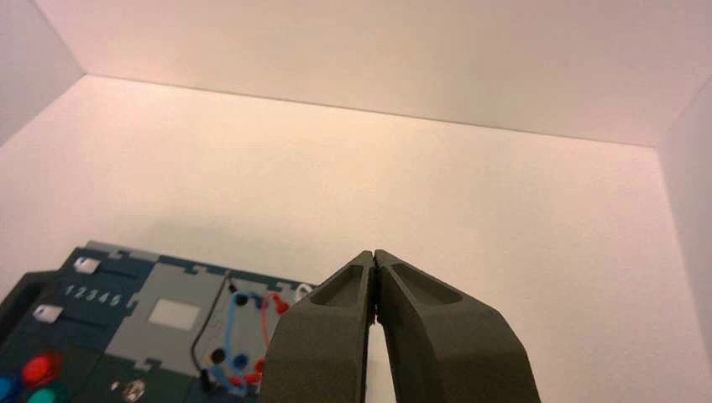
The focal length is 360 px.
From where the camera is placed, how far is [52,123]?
2.237 ft

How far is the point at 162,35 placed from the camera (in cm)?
61.4

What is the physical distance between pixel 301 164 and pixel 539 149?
0.375m

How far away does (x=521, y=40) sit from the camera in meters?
0.460

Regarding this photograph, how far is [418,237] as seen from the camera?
0.482 m

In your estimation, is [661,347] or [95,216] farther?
[95,216]

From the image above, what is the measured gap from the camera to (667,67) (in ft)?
1.448

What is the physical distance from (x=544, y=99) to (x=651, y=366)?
1.173 ft

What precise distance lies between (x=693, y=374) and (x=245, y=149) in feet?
2.097

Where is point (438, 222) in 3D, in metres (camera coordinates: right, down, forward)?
(0.118, 0.028, 0.492)

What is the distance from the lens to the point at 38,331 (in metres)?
0.358

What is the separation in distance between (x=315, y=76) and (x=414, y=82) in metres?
0.166

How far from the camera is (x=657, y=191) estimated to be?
49.5 cm

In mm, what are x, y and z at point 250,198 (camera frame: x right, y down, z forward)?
(-155, -6, 540)

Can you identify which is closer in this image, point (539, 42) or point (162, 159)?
point (539, 42)

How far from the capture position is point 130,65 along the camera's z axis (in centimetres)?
69.6

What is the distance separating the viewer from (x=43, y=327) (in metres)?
0.360

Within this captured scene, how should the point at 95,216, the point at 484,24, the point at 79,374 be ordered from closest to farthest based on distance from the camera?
1. the point at 79,374
2. the point at 484,24
3. the point at 95,216

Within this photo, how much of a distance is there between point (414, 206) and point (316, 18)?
304mm

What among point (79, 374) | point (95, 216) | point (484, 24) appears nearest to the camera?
point (79, 374)

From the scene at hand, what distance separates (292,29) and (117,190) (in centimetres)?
37.6

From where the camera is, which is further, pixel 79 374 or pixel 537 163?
pixel 537 163

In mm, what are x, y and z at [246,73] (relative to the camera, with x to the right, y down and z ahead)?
(-190, -231, 635)
